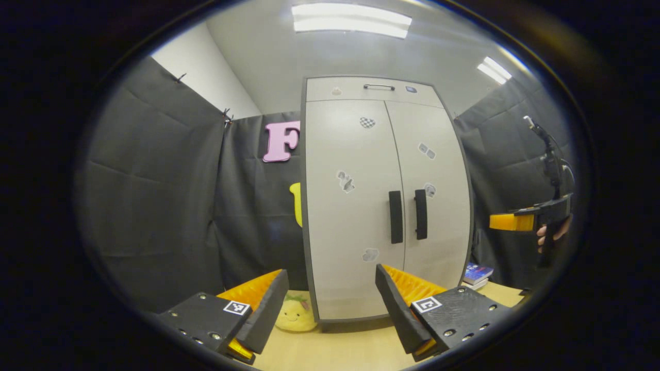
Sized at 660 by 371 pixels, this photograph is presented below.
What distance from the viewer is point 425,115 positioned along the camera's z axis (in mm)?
447

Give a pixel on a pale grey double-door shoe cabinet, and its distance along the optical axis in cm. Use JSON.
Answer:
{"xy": [350, 216], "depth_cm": 41.3}

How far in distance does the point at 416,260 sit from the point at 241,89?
8.799ft

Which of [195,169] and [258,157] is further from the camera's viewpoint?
[258,157]

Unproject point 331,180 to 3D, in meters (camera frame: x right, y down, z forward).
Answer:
(0.006, -0.022, 0.426)

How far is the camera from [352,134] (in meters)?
0.444

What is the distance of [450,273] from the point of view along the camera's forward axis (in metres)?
0.368

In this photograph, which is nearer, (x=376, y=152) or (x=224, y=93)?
(x=376, y=152)

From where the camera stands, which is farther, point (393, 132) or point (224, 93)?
point (224, 93)

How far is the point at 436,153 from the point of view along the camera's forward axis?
1.394ft

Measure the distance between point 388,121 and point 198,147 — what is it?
99.3 centimetres

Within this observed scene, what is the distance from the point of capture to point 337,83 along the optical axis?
49.2 centimetres

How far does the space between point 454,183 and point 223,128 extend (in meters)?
1.389

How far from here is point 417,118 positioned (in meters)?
0.445

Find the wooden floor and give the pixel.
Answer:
(335, 350)

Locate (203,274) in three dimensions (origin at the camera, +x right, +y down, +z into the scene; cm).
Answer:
(-65.6, 51.4, 55.5)

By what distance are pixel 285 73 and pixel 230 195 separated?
196.7cm

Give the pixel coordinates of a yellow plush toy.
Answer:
[295, 315]

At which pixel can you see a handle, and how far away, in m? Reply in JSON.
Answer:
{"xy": [379, 87], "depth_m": 0.478}

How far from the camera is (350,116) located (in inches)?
17.91

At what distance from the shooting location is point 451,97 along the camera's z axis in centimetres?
173.2
